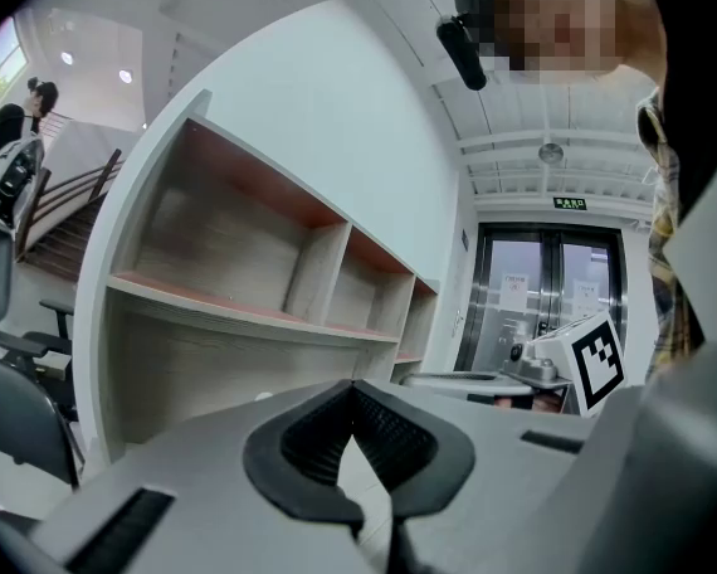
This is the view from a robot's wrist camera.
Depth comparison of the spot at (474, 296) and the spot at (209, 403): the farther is the spot at (474, 296).
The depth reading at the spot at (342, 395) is 9.3 cm.
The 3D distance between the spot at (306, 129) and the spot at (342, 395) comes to 55.2 cm.
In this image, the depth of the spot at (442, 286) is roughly 120.0 cm.
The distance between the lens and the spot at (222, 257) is 29.8 cm.
